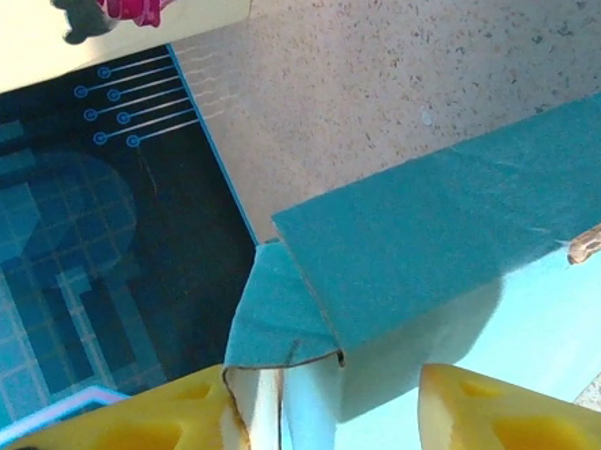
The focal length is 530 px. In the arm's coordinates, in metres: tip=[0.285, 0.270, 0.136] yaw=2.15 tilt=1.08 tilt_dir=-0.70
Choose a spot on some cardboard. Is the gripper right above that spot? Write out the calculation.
Cardboard: at (432, 260)
Going straight down, the gripper lands at: (336, 391)
Error right in the image ≈ -0.005 m (measured parallel to the ground, though from here the point appears right of the landing spot)
Error up in the image ≈ 0.018 m
Image right, in the arm's axes = (cos(yaw), sin(yaw)) = (cos(2.15), sin(2.15)) = (-0.547, 0.837)
Image up, in the arm's axes = (-sin(yaw), cos(yaw)) = (-0.837, -0.547)
Move = error right * image right + error up * image up = -0.005 * (-0.547, 0.837) + 0.018 * (-0.837, -0.547) = (-0.012, -0.014) m
New position = tip + move = (0.285, 0.270) + (-0.012, -0.014) = (0.273, 0.256) m
Length of the move = sqrt((-0.012)^2 + (-0.014)^2) = 0.018 m
Lined up (within 0.02 m)? 0.018 < 0.02, so yes
